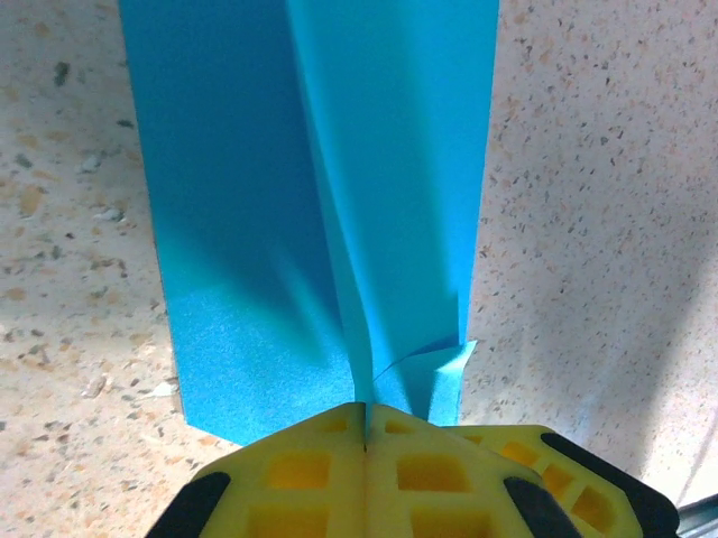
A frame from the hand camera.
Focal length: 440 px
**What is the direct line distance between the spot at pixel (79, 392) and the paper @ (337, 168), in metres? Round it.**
0.08

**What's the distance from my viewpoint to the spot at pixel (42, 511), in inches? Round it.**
4

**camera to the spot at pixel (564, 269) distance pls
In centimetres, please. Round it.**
18

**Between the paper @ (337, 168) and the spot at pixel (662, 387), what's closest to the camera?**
paper @ (337, 168)

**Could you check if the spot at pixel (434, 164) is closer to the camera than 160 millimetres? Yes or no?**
Yes.

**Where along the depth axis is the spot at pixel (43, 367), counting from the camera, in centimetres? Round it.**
10

